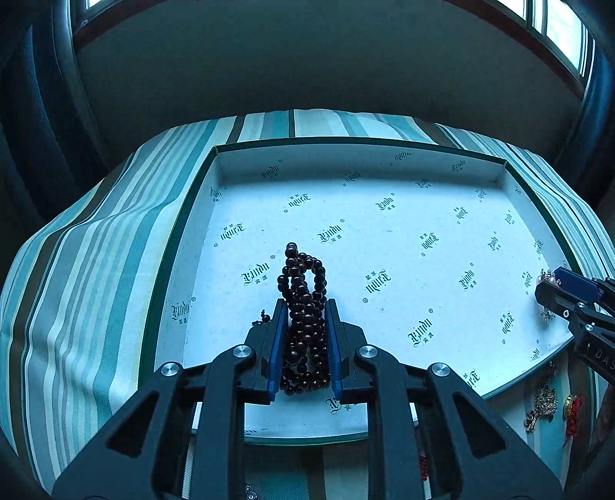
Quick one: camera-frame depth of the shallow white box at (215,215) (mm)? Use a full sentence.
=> The distance from the camera to the shallow white box at (215,215) is 183 mm.
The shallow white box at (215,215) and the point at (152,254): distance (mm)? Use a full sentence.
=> Measured point to point, the shallow white box at (215,215) and the point at (152,254) are 62 mm apart.
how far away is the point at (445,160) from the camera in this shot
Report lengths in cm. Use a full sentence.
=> In this image, the depth of the point at (445,160) is roughly 20.5 cm.
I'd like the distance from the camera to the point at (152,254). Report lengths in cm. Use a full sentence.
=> The camera is separated from the point at (152,254) by 16.2 cm.
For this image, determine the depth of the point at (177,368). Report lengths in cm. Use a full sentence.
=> Relative to the camera, the point at (177,368) sits at a depth of 6.2 cm.
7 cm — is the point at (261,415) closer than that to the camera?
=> No
